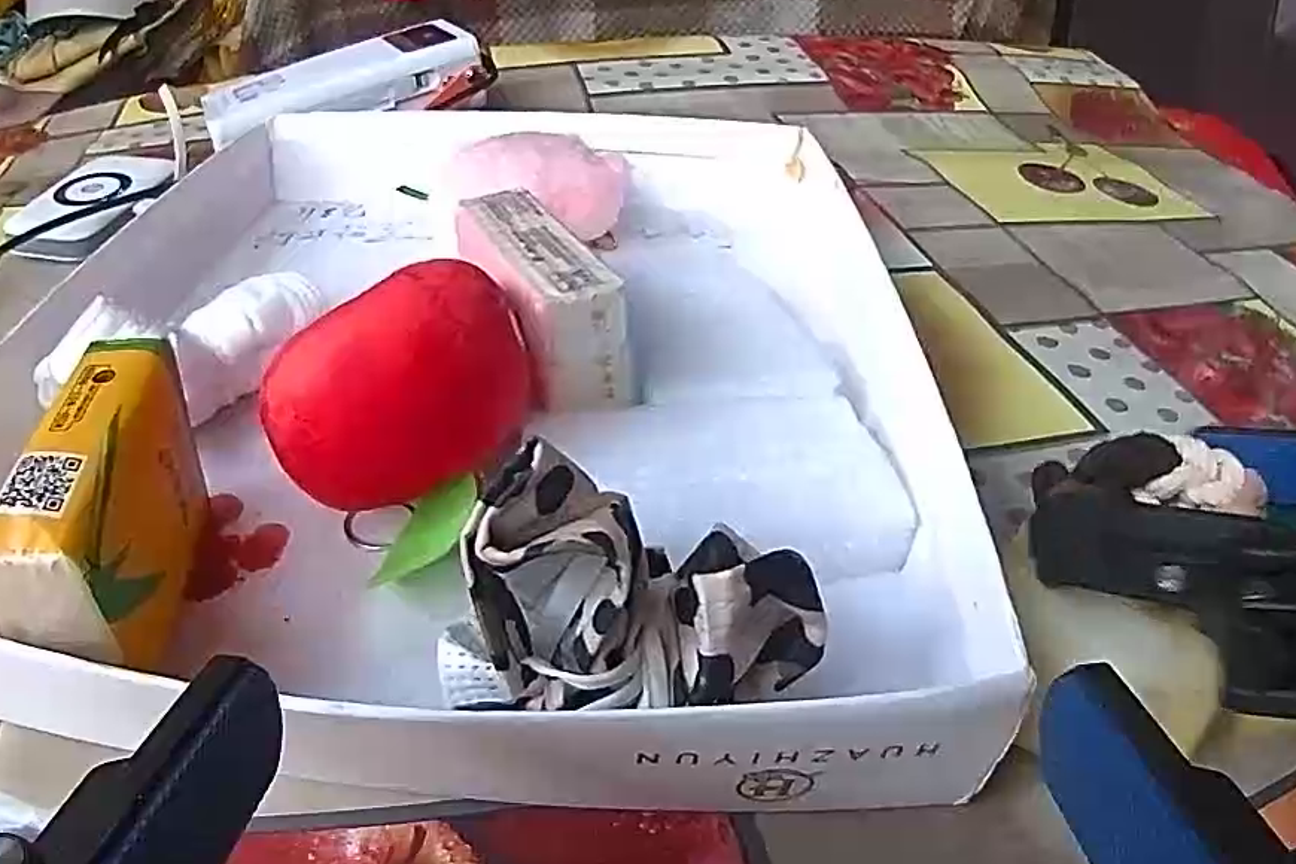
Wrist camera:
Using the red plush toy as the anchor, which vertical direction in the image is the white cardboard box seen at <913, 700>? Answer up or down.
down

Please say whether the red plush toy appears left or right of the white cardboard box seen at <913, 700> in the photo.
left

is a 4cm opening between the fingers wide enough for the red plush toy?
No.

